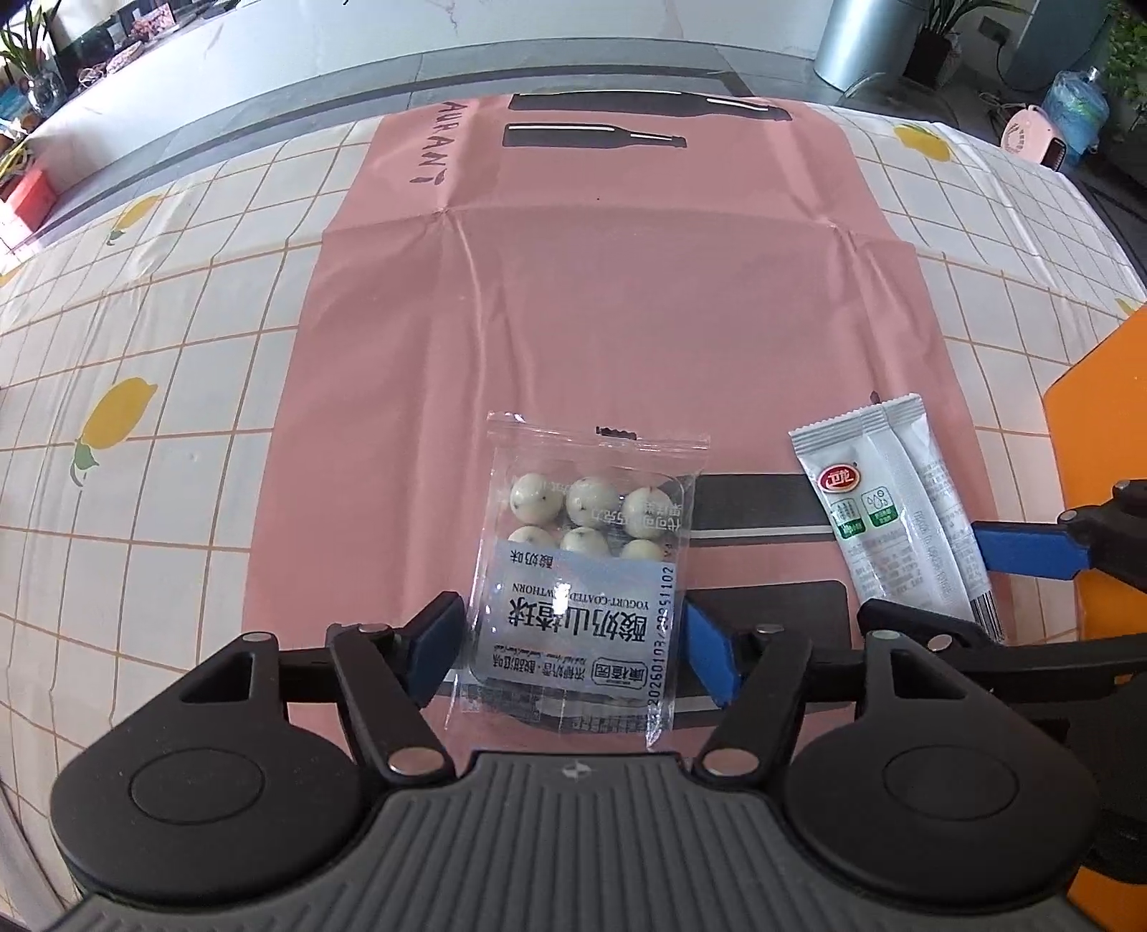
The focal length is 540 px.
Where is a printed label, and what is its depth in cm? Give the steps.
Location: (567, 619)
Edges: (478, 608), (669, 635)
Apparent size = sqrt((669 - 478)**2 + (635 - 608)**2) = 193 px
Real size ~ 5.2 cm
Distance = focal length * real size / apparent size = 540 * 5.2 / 193 = 14.5 cm
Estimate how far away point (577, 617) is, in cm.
14.0
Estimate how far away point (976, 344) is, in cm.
20.9
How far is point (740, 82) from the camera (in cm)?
101.4
